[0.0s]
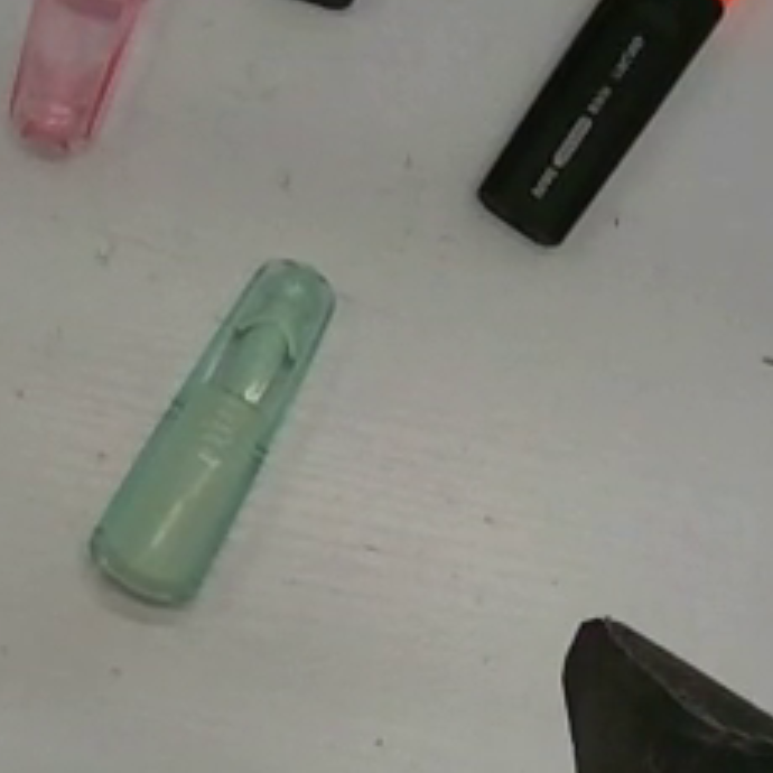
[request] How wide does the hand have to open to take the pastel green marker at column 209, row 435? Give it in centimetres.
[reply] Around 2.4 cm, I'd say.
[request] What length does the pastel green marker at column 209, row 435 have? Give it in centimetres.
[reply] Somewhere around 8.5 cm.
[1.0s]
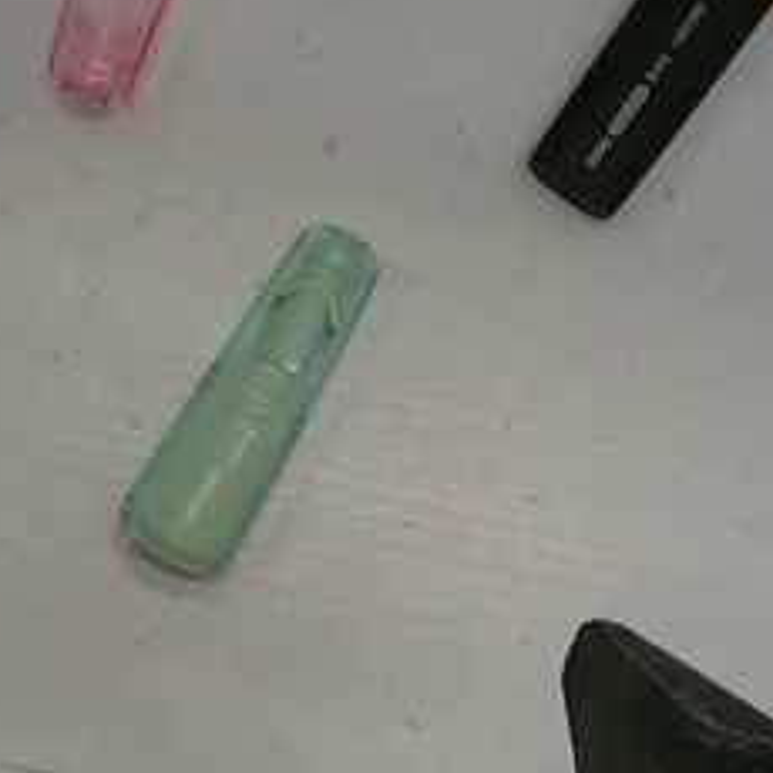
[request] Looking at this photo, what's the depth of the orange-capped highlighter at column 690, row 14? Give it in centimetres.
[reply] Roughly 30.3 cm.
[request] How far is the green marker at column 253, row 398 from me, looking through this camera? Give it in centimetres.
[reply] Looks like 29.0 cm.
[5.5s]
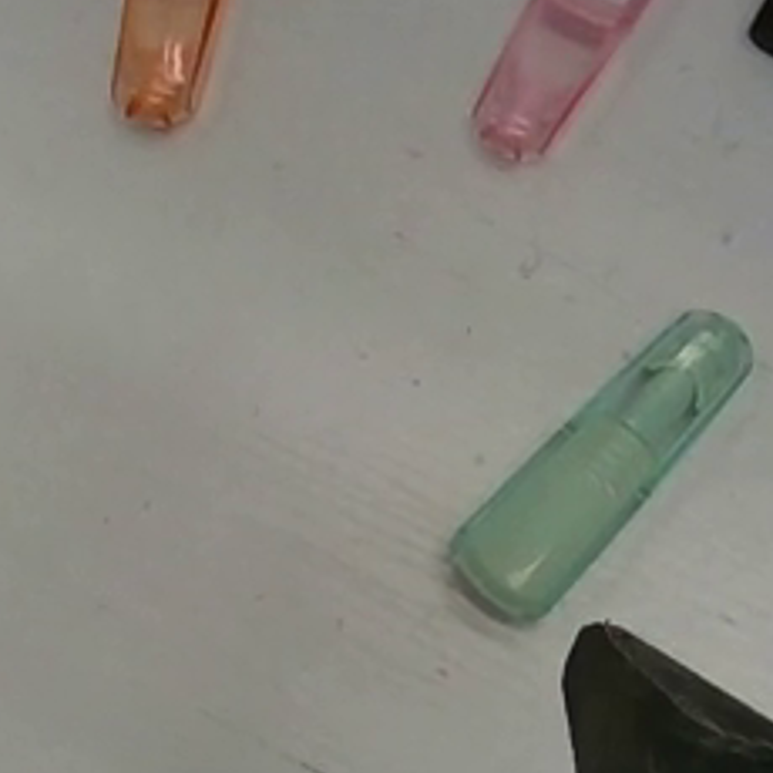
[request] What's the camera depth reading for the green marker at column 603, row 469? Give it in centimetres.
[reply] The depth is 29.4 cm.
